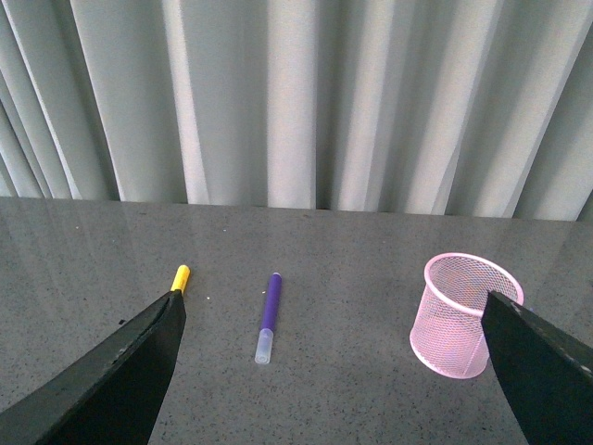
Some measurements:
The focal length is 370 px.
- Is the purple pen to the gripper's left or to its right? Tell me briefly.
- Left, no doubt.
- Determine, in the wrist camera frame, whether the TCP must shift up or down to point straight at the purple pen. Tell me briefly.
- Down from the camera's view.
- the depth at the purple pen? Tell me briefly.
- Estimated at 436 millimeters.
